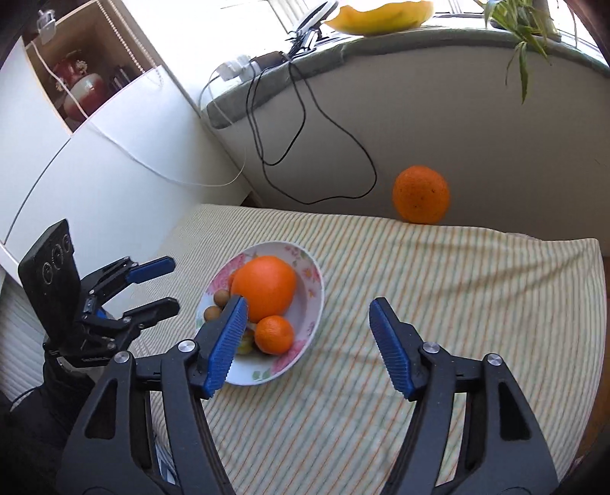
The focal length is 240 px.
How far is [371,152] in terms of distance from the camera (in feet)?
1.375

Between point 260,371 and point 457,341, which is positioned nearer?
point 457,341

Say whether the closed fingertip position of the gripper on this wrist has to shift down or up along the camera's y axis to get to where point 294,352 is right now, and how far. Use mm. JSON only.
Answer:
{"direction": "down", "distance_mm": 63}

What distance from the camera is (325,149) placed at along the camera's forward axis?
1.526 feet

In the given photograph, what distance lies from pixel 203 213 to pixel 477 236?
1.737 ft

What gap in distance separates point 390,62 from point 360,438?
1.480 feet

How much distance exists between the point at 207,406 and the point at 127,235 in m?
0.452

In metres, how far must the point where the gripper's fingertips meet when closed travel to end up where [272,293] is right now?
0.104

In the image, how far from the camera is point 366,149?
421 mm

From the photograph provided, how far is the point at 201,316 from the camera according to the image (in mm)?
270

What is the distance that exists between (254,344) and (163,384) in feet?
0.647

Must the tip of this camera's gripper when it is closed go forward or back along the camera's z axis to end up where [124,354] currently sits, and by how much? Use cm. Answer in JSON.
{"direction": "back", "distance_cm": 7.4}

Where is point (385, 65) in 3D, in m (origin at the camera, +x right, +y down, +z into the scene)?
(0.117, -0.262, 0.263)

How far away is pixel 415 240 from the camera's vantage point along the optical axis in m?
0.237

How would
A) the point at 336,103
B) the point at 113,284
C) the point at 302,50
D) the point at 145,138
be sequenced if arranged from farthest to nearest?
the point at 145,138, the point at 302,50, the point at 336,103, the point at 113,284

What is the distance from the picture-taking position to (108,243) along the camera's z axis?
1.350ft

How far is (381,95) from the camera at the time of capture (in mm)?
310

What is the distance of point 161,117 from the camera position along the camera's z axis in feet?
1.516

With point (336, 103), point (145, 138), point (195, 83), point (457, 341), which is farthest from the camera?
point (195, 83)

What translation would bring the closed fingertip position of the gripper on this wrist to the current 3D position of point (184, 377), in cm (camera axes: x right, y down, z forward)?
(-3.6, 0.3, -7.7)

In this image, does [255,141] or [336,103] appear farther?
[255,141]

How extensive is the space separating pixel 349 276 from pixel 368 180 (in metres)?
0.299

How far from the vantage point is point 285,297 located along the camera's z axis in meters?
0.235

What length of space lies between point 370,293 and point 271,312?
3.99 inches

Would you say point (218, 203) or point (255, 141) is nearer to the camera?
point (255, 141)

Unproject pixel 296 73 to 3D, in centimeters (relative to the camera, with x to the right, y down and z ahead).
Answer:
(-1.7, -29.5, 33.6)

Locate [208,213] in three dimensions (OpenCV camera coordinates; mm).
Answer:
(-224, -63, 502)
